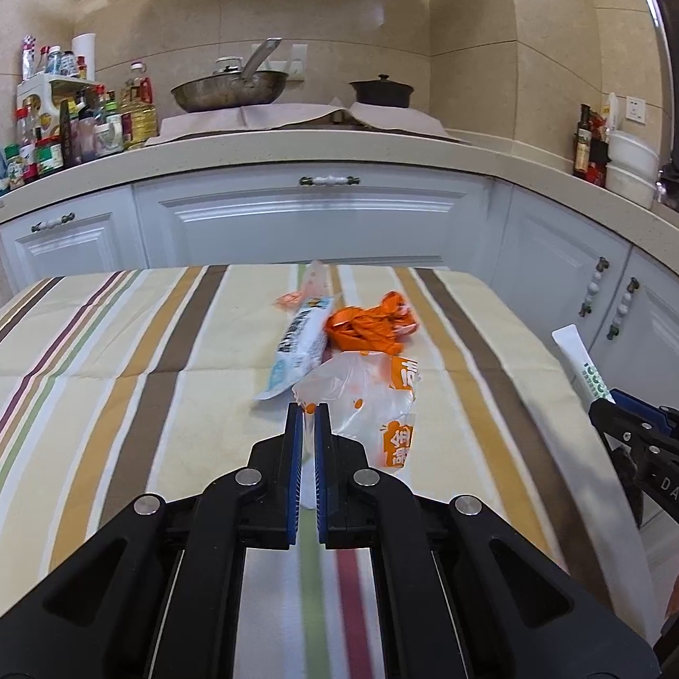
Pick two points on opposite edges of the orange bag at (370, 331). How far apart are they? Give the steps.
Real size ≈ 7.5 cm
Edge pixels: (334, 344), (413, 316)
Size in pixels = √((413 - 334)² + (344 - 316)²) = 84 px
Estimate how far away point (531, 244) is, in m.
0.566
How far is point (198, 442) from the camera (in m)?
0.206
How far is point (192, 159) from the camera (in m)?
0.507
